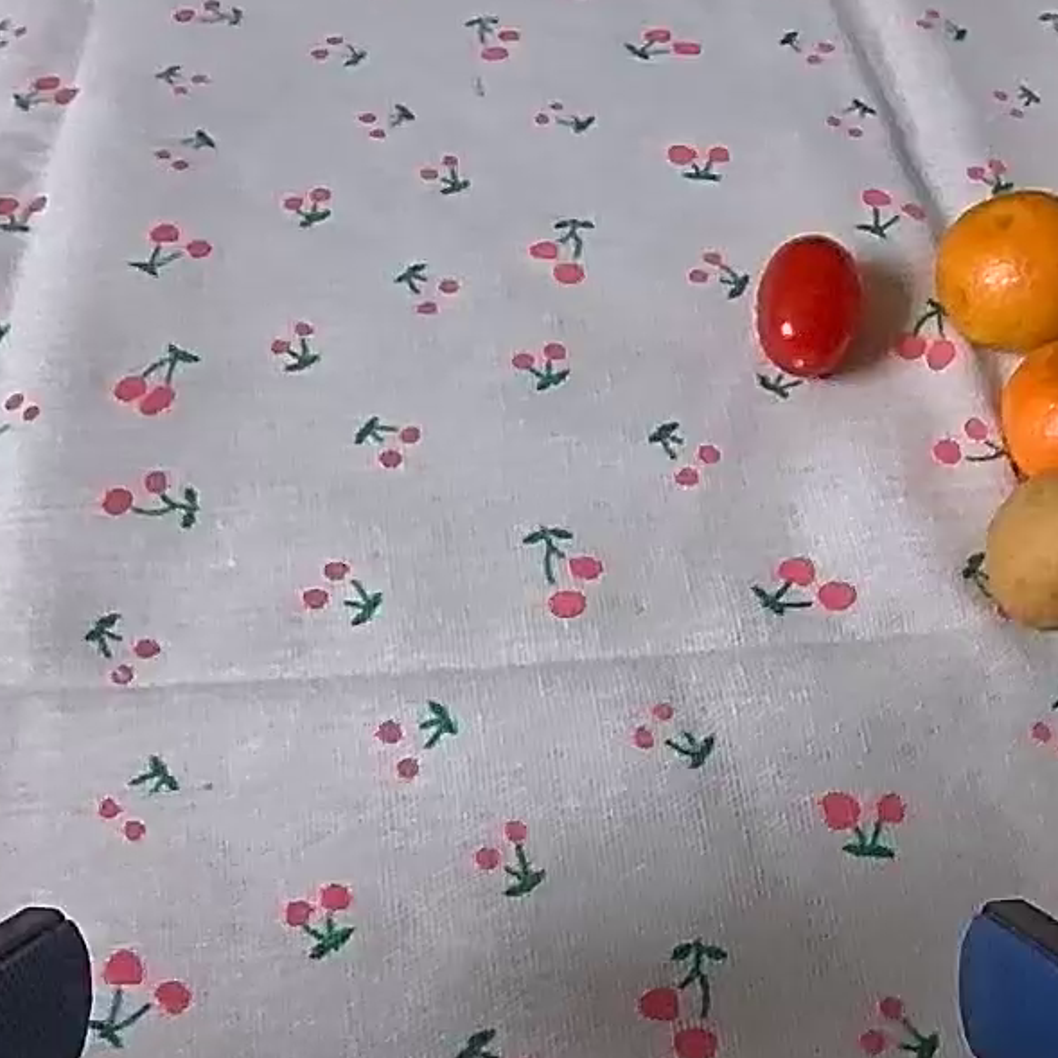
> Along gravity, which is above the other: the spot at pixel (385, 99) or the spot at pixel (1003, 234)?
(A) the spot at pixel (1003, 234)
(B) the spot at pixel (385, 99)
A
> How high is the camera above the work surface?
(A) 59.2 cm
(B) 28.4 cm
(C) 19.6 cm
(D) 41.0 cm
C
